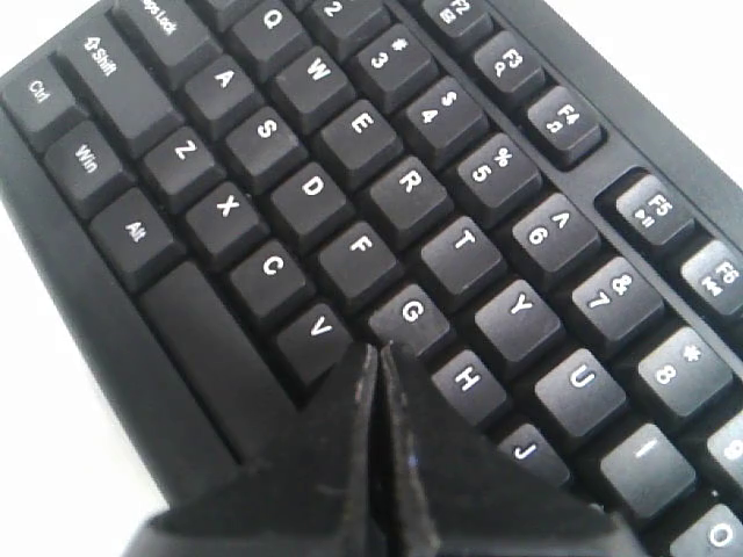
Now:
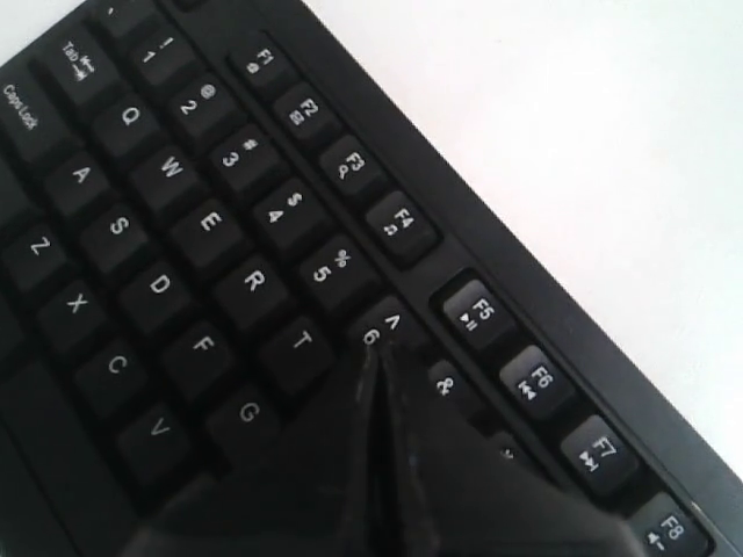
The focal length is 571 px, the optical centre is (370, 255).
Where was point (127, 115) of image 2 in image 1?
[269, 18]
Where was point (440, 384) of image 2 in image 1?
[616, 282]
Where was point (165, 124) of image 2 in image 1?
[309, 27]
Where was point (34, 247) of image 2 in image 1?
[179, 151]
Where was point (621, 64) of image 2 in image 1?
out of view
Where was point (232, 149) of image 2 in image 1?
[381, 49]
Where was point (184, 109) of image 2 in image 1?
[328, 11]
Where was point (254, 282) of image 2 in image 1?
[410, 183]
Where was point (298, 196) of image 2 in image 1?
[453, 95]
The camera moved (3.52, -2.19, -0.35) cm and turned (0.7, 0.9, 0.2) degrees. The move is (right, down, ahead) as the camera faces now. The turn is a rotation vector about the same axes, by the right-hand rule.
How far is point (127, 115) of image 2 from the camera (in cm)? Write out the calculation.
Match in image 1: (269, 18)
Lens distortion: small
Corrected for the turn = (269, 18) rotated by (-0.7, -0.9, -0.2) degrees = (259, 26)
Parallax in x = 259 - 127 = 132 px
Pixels from centre = 259 - 370 = -111 px
Depth = (focal length × move right - pixels from centre × move ahead) / parallax = (571 × 3.52 - (-111) × (-0.35)) / 132 = (2009.92 - 38.85) / 132 = 1971.07 / 132 = 14.9 cm
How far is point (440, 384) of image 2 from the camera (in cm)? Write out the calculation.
Match in image 1: (616, 282)
Lens distortion: small
Corrected for the turn = (616, 282) rotated by (-0.7, -0.9, -0.2) degrees = (606, 288)
Parallax in x = 606 - 440 = 166 px
Pixels from centre = 606 - 370 = 236 px
Depth = (focal length × move right - pixels from centre × move ahead) / parallax = (571 × 3.52 - 236 × (-0.35)) / 166 = (2009.92 - (-82.6)) / 166 = 2092.52 / 166 = 12.6 cm
